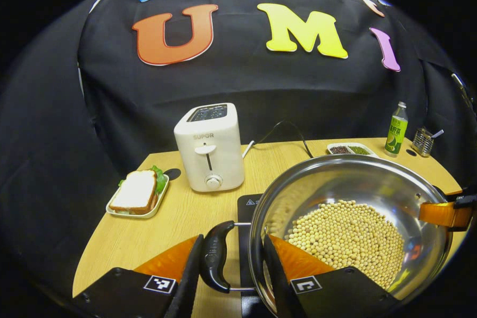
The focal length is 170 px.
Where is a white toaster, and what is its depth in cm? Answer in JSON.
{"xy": [205, 130], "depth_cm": 28.0}
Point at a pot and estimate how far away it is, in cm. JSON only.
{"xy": [333, 178], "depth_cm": 20.9}
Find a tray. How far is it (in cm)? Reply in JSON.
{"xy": [110, 211], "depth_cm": 27.8}
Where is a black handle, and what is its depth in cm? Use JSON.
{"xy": [212, 256], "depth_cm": 11.4}
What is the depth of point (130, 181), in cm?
33.8
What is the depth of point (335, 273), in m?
0.063
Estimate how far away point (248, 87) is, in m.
0.507
